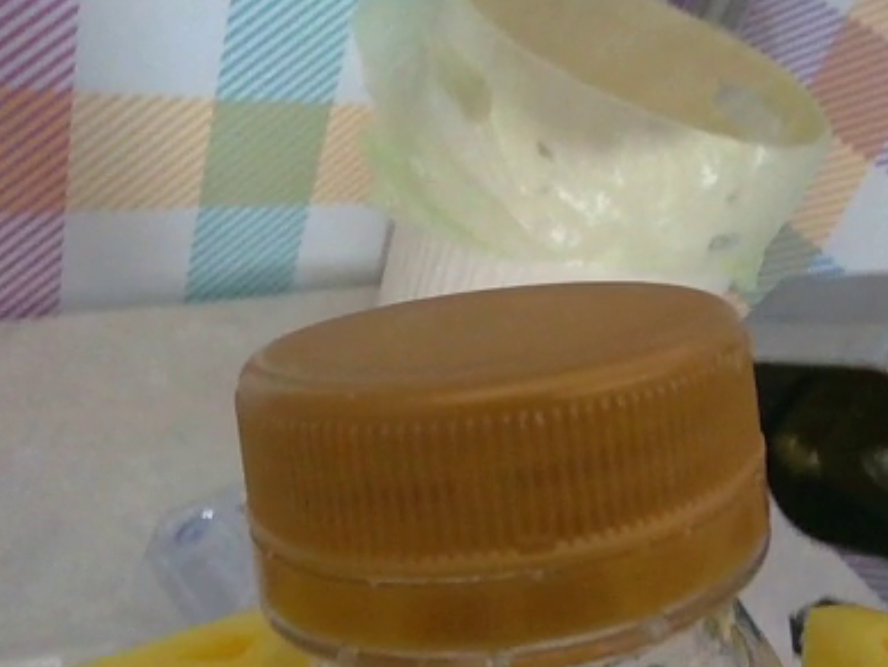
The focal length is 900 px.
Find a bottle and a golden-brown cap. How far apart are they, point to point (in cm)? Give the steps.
Bottle: at (510, 519), depth ≈ 6.1 cm
Golden-brown cap: at (510, 473), depth ≈ 6.0 cm
Offset across the image ≈ 0.3 cm
Depth offset = 6.1 - 6.0 = 0.1 cm
Total distance = √(offset across the image² + depth offset²) = √(0.3² + 0.1²) = 0.3 cm
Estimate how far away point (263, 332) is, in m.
0.680
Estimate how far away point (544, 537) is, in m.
0.061
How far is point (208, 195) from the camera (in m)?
0.641
